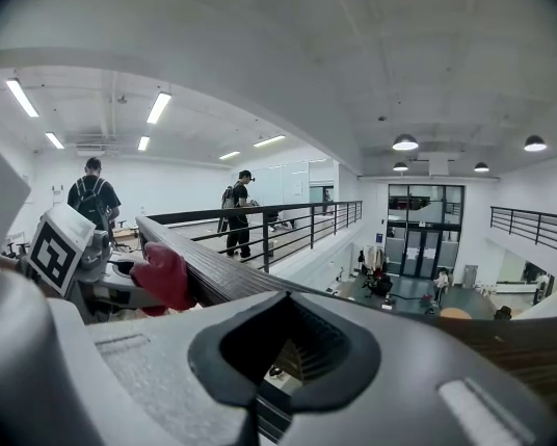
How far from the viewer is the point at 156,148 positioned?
4.67 metres

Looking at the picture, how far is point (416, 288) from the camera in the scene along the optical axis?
489.9cm

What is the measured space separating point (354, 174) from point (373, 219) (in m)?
2.33

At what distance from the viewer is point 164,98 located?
1779 mm

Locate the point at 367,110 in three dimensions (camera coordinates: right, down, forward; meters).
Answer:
(2.313, -2.968, 3.200)

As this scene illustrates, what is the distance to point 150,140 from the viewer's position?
4383mm

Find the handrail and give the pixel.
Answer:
(215, 265)

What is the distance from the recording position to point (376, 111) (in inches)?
124.17

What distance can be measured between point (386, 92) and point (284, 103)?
275.8cm

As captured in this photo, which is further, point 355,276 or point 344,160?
point 355,276

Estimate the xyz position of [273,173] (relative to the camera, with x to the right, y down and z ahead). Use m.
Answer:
(-0.188, -1.890, 5.754)

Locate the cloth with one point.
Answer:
(164,277)

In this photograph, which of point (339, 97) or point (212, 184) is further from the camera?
point (212, 184)

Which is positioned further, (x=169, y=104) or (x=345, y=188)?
(x=345, y=188)

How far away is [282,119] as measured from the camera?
1.77 metres

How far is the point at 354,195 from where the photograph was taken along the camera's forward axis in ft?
19.53

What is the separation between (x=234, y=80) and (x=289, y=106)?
2.939 feet

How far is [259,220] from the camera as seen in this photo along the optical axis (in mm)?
6578

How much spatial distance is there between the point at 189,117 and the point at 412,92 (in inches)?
230.48
